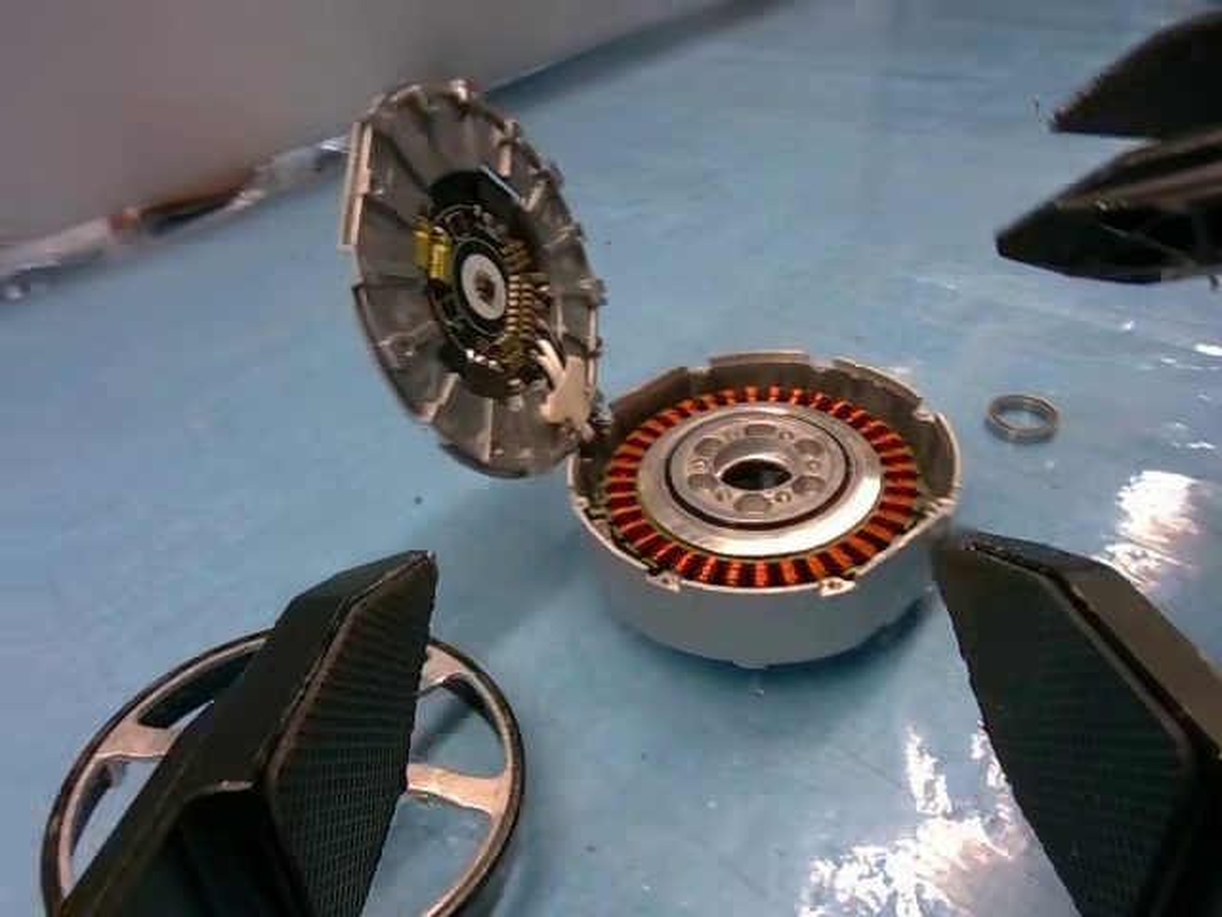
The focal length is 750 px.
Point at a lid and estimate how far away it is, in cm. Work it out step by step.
Position in the image: (482, 297)
Endpoints: (400, 89), (544, 470)
Apparent size = √((544 - 400)² + (470 - 89)²) = 407 px
Physical size ≈ 8.9 cm
Distance from the camera = focal length · physical size / apparent size = 750 · 8.9 / 407 = 16.4 cm
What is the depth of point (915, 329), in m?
0.274
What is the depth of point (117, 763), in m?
0.142
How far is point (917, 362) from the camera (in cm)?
26.0
